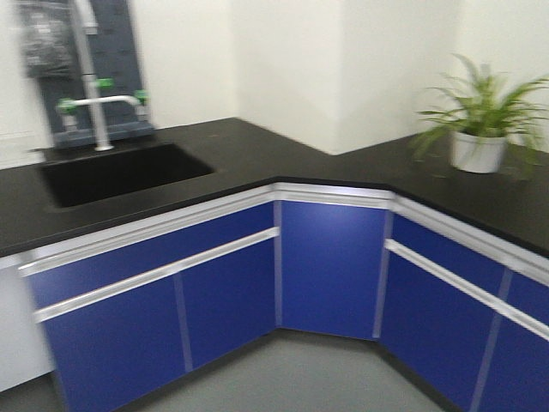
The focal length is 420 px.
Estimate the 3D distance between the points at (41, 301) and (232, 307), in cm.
65.9
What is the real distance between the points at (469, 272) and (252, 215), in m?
0.710
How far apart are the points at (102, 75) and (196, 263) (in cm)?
88.4
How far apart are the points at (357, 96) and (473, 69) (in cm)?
51.5
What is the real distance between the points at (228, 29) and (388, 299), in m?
1.286
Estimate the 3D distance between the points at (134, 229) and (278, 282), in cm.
61.4
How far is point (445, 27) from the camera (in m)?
1.775
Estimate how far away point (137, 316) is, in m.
1.327
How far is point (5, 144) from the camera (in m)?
1.562
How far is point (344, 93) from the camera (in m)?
1.554
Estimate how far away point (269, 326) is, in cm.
170.5
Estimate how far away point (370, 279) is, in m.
1.511
